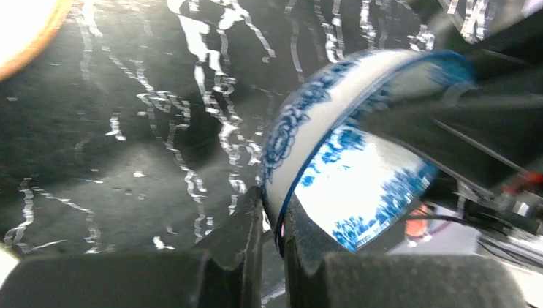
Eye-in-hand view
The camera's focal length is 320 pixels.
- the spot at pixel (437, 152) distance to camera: 166 mm
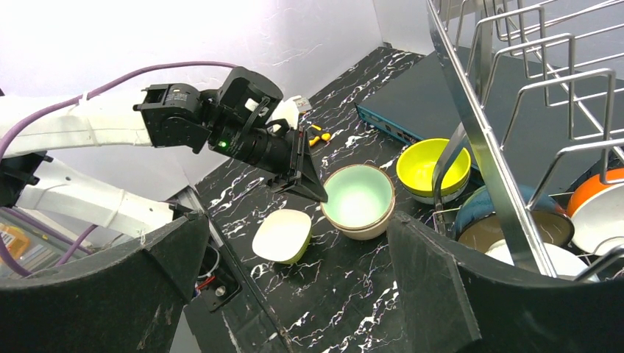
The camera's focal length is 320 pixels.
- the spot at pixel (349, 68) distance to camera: 984 mm
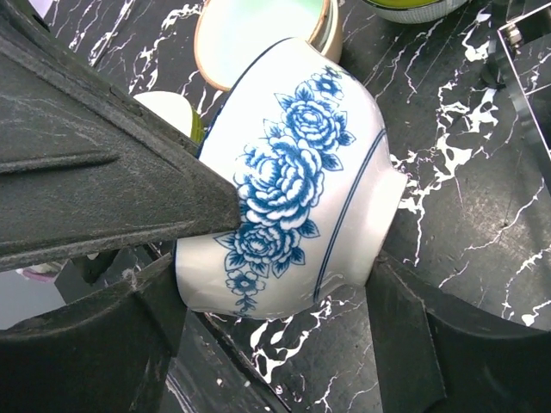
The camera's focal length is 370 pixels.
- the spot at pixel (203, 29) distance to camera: 303 mm
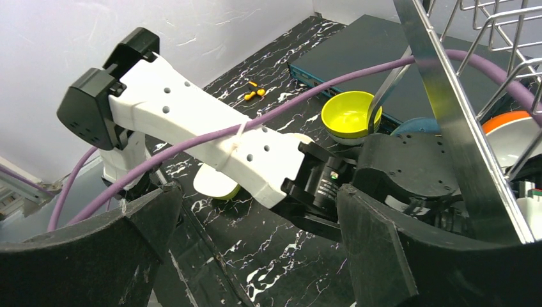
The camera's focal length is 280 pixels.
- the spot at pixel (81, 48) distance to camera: 633 mm
